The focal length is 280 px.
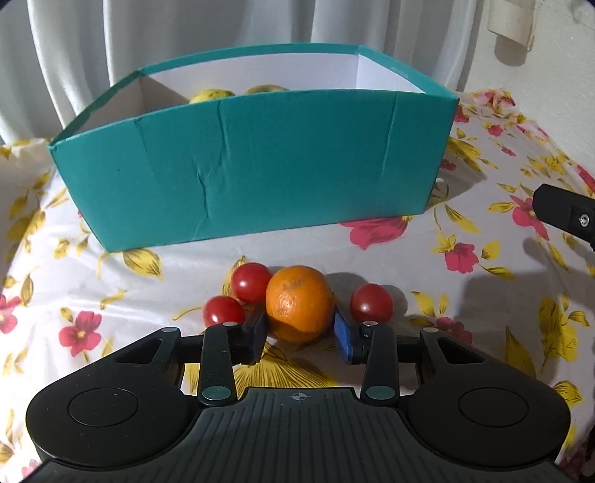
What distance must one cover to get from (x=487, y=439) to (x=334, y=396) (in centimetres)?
3.9

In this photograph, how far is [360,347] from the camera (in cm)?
9.7

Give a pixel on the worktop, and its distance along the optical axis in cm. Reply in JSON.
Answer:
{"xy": [391, 256], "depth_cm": 19.8}

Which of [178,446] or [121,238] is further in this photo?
[121,238]

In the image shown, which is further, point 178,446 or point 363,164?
point 363,164

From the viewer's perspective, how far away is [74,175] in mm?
138

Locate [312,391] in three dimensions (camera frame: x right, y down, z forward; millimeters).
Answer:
(4, 36, 62)

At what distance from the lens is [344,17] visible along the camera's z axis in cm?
35.3

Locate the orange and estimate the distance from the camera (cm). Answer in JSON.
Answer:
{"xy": [299, 303], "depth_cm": 12.4}

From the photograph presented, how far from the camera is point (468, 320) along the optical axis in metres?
0.16

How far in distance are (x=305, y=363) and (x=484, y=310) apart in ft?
0.44

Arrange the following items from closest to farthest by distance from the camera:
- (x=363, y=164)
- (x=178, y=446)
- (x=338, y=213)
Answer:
(x=178, y=446)
(x=363, y=164)
(x=338, y=213)

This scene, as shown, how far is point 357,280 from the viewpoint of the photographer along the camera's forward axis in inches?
7.27

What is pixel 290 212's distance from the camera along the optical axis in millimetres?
201

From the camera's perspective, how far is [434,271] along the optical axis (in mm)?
189

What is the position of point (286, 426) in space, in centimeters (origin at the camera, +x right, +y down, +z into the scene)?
(-0.2, 3.9, 5.0)

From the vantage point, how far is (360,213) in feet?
0.70

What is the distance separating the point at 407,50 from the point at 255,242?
0.53 meters

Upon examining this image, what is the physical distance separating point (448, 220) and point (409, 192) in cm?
5.5
